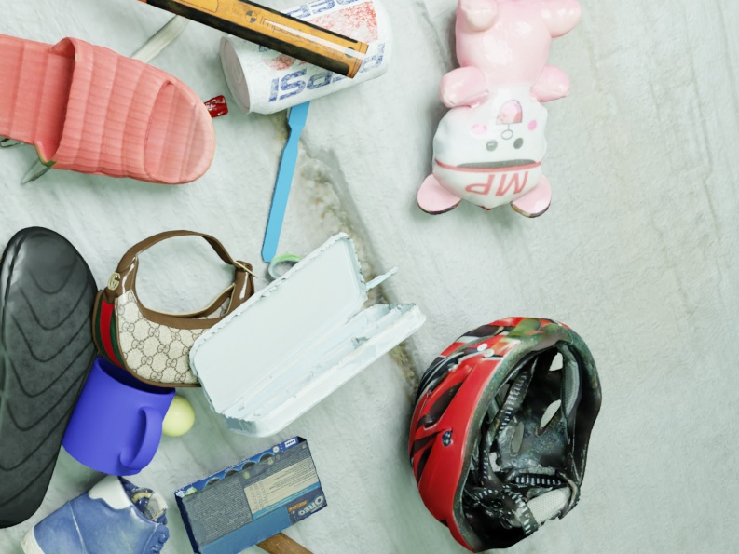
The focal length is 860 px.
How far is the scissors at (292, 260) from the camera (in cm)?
87.4
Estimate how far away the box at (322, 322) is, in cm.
79.0
